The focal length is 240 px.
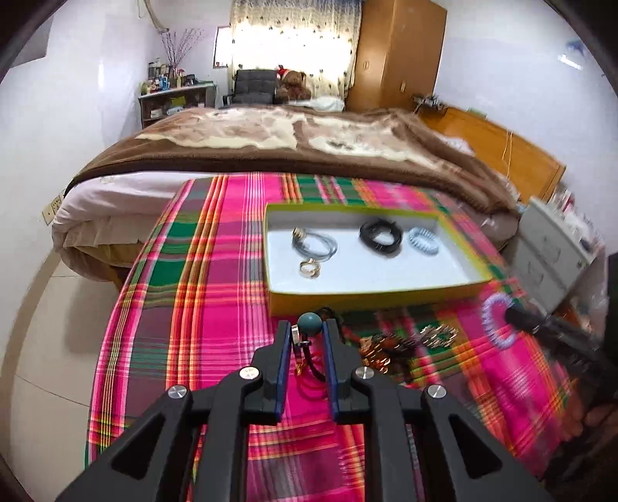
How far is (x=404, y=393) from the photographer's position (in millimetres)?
69

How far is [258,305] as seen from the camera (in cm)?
21.8

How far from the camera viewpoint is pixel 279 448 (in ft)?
0.42

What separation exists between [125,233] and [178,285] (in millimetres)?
424

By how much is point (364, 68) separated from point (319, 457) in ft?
8.81

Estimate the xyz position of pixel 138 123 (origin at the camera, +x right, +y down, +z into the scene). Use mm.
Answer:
(-1584, -1351, 1526)

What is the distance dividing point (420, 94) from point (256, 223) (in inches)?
87.57

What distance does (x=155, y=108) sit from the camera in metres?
1.63

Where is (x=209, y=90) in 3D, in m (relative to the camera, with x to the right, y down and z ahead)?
(-0.900, -1.653, 1.647)

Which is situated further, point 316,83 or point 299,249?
point 316,83

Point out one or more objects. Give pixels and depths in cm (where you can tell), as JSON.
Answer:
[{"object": "brown blanket", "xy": [290, 142]}, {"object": "cloth", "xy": [193, 309], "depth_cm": 20.2}, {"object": "grey hair tie", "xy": [319, 243]}, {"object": "light blue spiral hair tie", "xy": [424, 239]}, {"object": "purple spiral hair tie", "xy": [496, 321]}, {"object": "gold ring", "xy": [310, 268]}]

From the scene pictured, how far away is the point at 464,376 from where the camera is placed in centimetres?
17.9

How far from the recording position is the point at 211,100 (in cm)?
176.0

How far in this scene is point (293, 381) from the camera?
17.0 cm

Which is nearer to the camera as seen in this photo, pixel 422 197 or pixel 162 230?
pixel 162 230

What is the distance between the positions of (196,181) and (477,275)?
19.10 inches

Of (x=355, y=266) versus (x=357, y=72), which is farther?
(x=357, y=72)

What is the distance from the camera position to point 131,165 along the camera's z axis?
0.46 metres
